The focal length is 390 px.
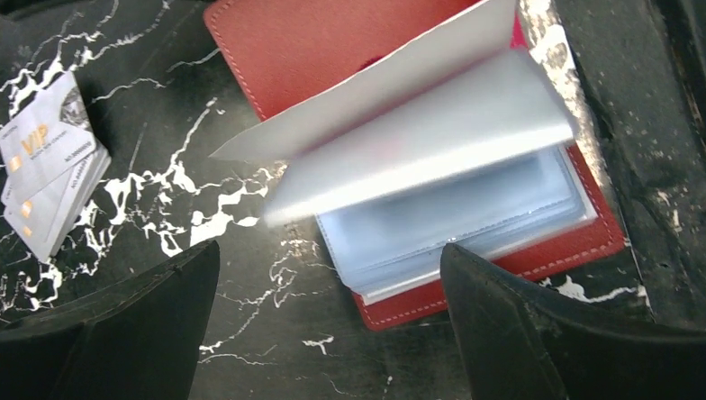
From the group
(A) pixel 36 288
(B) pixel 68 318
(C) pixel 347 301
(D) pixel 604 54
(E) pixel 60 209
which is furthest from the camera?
(A) pixel 36 288

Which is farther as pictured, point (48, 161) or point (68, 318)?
point (48, 161)

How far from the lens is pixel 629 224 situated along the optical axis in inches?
5.83

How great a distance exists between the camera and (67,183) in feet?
0.757

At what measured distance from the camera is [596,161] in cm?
14.3

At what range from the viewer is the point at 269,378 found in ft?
0.633

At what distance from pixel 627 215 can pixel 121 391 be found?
16.9 cm

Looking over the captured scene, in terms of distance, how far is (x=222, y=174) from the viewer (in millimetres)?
201

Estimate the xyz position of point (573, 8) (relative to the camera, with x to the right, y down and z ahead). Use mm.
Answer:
(83, -72, 151)

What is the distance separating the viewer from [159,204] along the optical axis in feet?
0.708

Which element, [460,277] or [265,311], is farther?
[265,311]

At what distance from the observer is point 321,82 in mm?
162

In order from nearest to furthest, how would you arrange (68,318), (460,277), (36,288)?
(68,318) → (460,277) → (36,288)

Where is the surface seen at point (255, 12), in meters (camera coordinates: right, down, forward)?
(-0.040, -0.076, 0.156)

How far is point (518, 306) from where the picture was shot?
0.294 ft

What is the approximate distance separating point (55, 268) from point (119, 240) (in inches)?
2.55

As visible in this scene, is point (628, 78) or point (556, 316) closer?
point (556, 316)

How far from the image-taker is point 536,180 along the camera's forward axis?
0.480 ft

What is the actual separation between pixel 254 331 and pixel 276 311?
1.8 cm

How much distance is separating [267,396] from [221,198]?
0.104 metres

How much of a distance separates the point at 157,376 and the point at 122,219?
16.1cm

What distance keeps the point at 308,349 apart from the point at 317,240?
0.053 m

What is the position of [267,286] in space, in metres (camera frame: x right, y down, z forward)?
(-0.043, 0.043, 0.193)
